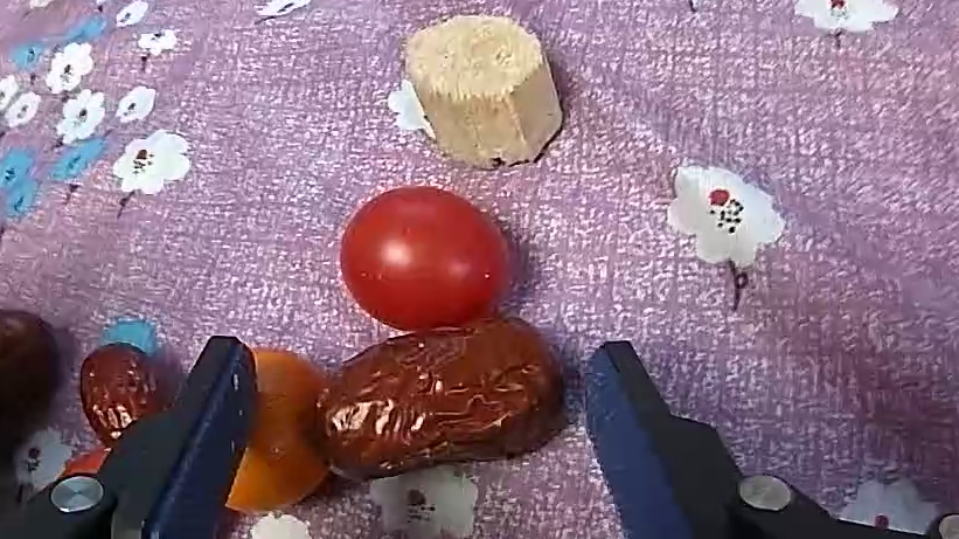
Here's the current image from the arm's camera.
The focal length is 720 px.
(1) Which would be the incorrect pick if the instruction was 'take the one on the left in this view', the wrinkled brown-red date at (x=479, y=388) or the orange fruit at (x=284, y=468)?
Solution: the wrinkled brown-red date
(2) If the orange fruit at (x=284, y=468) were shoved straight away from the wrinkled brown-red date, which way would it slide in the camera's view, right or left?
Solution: left
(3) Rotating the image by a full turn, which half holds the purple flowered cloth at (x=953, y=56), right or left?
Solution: right
